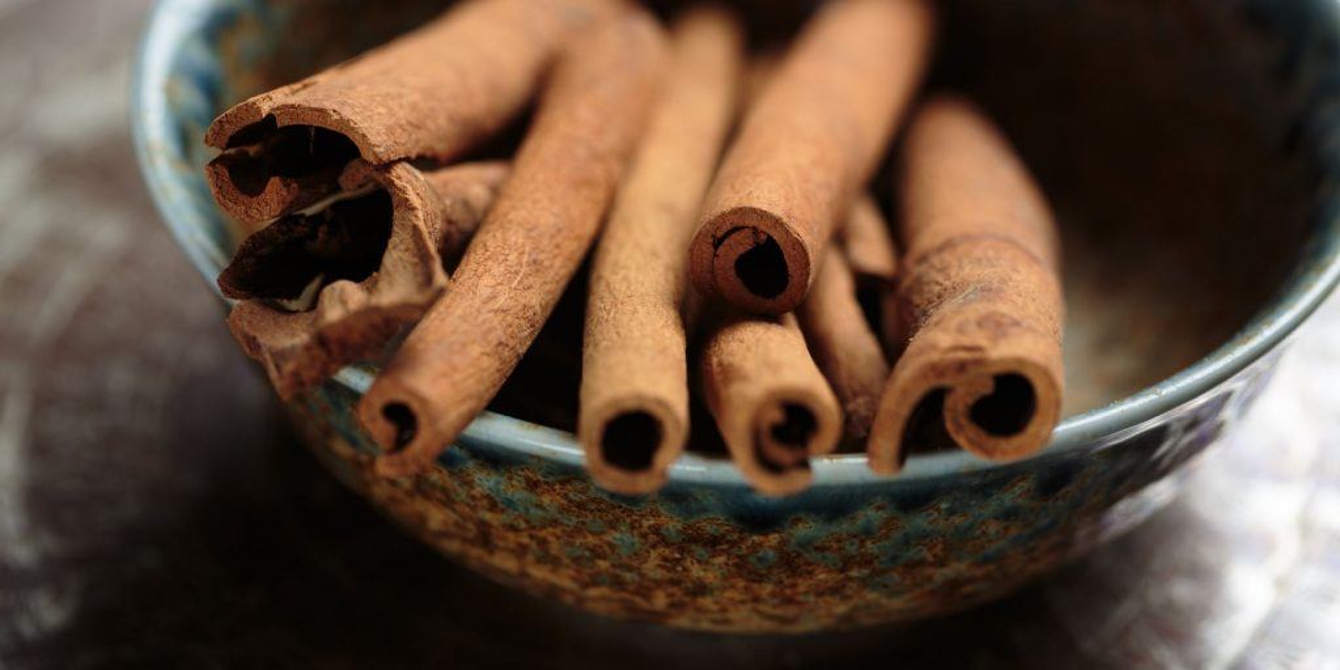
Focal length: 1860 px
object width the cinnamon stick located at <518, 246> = 1.2 centimeters
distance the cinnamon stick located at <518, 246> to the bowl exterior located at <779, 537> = 4.5 centimeters
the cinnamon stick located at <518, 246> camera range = 21.4 centimeters
